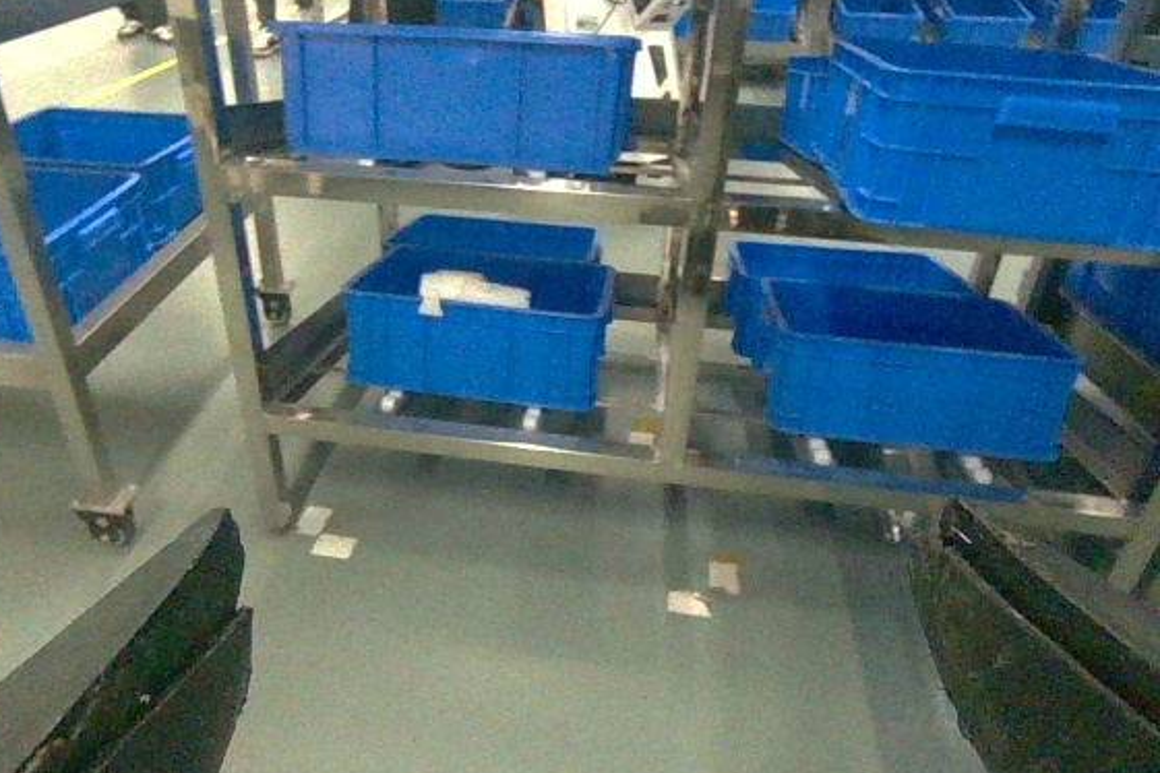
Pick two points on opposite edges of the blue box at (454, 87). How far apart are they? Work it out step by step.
Physical span ≈ 16.6 cm
Opposite edges: (450, 162), (457, 32)
Span in the image = √((457 - 450)² + (162 - 32)²) = 130 px
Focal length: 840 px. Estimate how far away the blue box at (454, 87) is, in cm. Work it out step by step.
Distance = focal length · physical span / span in the image = 840 · 16.6 / 130 = 107.3 cm
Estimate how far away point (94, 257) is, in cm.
135.8
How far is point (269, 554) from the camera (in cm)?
143.5
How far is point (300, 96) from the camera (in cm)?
112.9
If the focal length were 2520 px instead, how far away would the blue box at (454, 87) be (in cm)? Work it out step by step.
Distance = focal length · physical span / span in the image = 2520 · 16.6 / 130 = 321.8 cm
